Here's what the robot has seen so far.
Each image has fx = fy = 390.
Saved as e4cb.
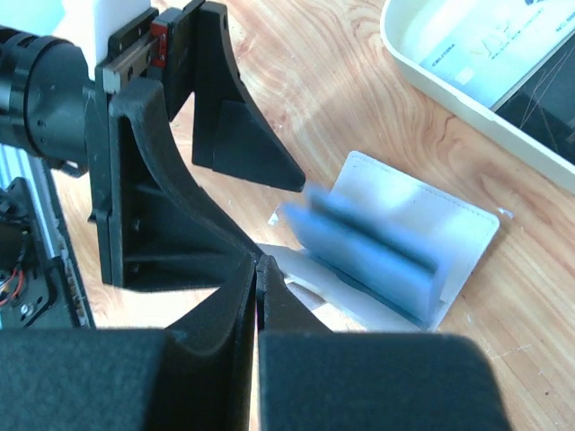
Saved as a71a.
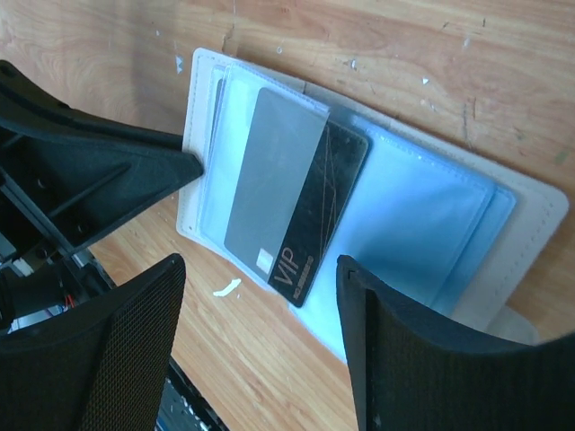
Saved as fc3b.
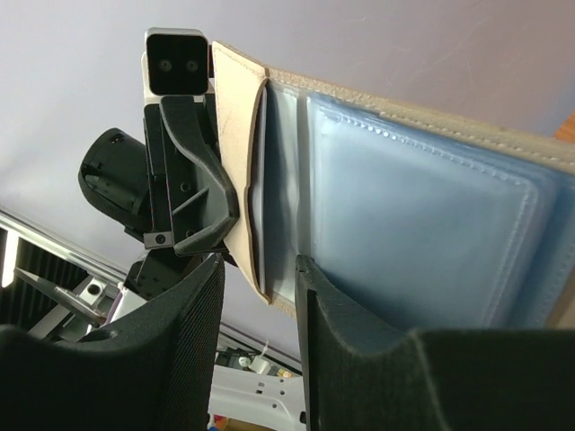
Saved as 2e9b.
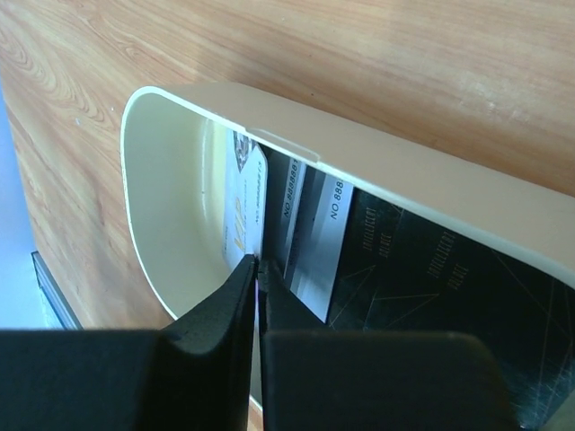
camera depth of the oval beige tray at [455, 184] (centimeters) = 9
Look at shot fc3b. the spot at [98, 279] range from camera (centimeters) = 86
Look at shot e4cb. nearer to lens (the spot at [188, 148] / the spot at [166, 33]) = spot at [166, 33]
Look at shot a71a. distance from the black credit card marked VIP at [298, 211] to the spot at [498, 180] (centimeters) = 8
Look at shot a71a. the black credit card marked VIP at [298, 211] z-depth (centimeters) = 16
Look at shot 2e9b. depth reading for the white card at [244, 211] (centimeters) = 16
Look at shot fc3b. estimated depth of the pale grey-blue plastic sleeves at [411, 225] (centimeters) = 11
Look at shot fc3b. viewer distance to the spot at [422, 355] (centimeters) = 3
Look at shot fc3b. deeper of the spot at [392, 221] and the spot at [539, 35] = spot at [539, 35]
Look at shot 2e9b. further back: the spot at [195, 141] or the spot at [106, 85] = spot at [106, 85]
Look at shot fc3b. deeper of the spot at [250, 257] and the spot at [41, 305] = spot at [41, 305]
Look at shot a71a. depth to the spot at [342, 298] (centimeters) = 13
